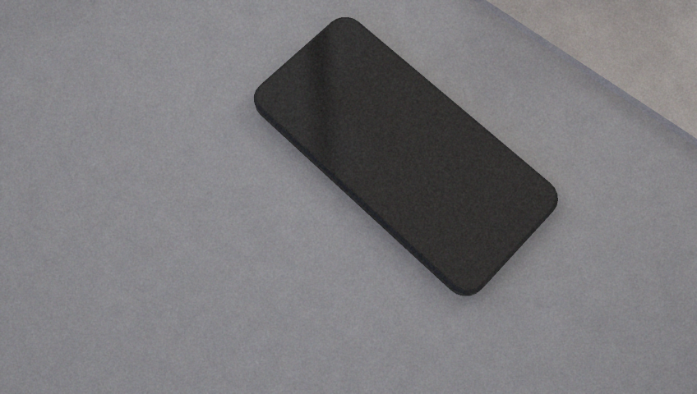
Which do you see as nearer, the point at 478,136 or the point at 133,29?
the point at 478,136

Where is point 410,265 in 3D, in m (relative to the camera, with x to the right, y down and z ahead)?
(0.031, 0.034, 0.338)

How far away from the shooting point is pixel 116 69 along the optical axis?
37.1cm

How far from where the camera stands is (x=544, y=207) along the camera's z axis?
340 mm

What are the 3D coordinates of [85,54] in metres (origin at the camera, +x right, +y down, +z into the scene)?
(-0.143, -0.078, 0.374)

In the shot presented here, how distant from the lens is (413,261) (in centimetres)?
33.9

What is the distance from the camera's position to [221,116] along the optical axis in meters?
0.362

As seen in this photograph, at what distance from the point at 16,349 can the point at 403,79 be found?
0.763ft

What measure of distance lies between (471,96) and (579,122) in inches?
2.30

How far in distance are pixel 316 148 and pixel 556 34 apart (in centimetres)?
14.7

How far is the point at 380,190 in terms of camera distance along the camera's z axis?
1.121 feet

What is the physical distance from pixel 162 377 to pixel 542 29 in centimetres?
26.7

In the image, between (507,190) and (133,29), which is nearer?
(507,190)

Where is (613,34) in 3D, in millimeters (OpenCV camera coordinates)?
(145, -89, 373)

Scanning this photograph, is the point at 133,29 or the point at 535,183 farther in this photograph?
the point at 133,29

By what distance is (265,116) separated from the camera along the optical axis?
14.00 inches

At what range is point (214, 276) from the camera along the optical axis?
1.101ft

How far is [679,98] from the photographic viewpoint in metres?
0.361

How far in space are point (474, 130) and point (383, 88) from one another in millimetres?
53

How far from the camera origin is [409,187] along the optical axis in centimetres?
34.2

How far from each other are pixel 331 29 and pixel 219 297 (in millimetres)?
155
